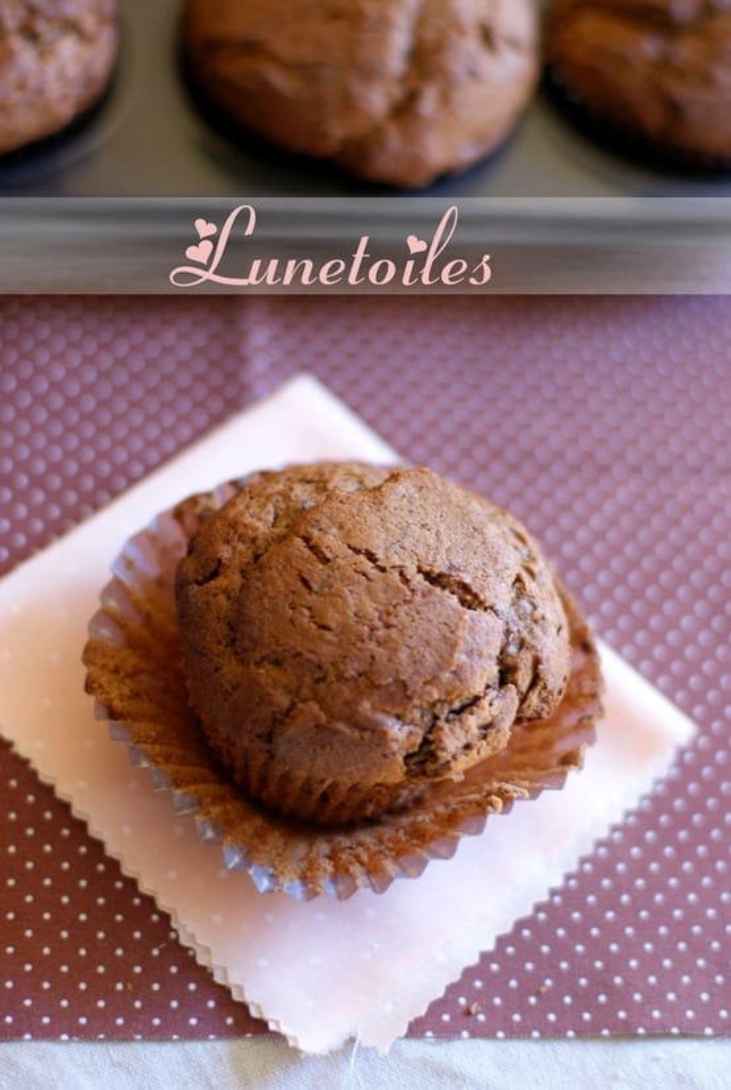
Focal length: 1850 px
the paper muffin liner - width:
3.8 inches.
the chocolate muffin at column 365, row 635 distance to camera:
13.1 inches.
the chocolate muffin at column 365, row 635 ↔ the paper muffin liner at column 253, row 829 distance:
2.0 inches.
gripper opening for the chocolate muffin at column 365, row 635:
2.8 inches.
